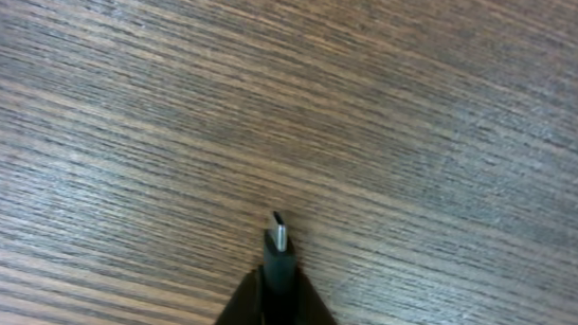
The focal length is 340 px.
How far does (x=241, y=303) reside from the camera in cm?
7.3

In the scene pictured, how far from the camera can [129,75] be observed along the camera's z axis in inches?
3.01

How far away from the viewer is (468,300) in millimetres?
98

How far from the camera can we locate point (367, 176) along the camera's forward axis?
0.280 feet

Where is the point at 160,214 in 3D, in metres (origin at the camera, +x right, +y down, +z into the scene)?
(-0.033, 0.013, 0.088)

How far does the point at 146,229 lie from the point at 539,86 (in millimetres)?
101

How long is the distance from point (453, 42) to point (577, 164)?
0.044m

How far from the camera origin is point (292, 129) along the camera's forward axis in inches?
3.19

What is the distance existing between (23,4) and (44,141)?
0.100 feet

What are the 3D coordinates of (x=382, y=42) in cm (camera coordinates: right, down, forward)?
(2.0, -2.6, 7.5)

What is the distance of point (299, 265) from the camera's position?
0.093 metres

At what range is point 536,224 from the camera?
0.090 m

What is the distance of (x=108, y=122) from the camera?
8.0 centimetres

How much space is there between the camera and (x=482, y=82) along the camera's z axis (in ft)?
0.258

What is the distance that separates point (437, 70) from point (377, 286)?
0.192 feet

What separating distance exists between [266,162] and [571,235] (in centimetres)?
8.2

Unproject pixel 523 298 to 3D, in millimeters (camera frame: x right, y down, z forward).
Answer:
(66, 38, 98)
